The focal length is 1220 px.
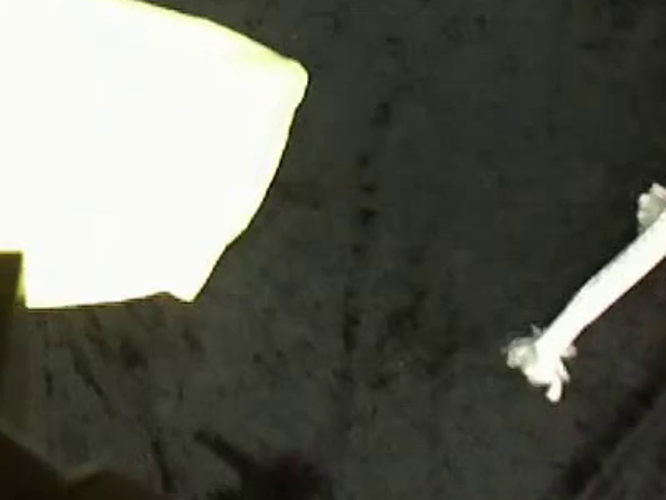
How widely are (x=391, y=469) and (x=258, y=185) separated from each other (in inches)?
6.34

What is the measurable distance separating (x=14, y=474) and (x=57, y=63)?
0.483 meters

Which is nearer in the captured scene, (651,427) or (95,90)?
(95,90)

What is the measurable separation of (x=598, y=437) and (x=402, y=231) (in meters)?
0.135

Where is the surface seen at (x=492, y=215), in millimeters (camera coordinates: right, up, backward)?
(73, 17, -596)

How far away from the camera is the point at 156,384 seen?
0.632m

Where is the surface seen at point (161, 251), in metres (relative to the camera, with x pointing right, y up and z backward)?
(-0.083, -0.001, -0.590)

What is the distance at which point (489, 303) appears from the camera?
23.94 inches

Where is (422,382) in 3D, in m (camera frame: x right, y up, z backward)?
(0.041, -0.064, -0.621)

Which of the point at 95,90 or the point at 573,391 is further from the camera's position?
the point at 573,391

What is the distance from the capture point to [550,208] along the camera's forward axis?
59.4 cm

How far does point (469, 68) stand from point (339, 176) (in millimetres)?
79

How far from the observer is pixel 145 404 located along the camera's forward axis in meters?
0.635

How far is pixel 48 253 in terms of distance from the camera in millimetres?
592

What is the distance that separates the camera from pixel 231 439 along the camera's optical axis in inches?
25.11

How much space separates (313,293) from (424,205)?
7.0cm

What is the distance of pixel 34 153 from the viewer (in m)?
0.577

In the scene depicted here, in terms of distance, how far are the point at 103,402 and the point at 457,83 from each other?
0.244 metres

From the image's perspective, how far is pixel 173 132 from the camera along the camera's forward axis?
0.569 m

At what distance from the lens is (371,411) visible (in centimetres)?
62.7
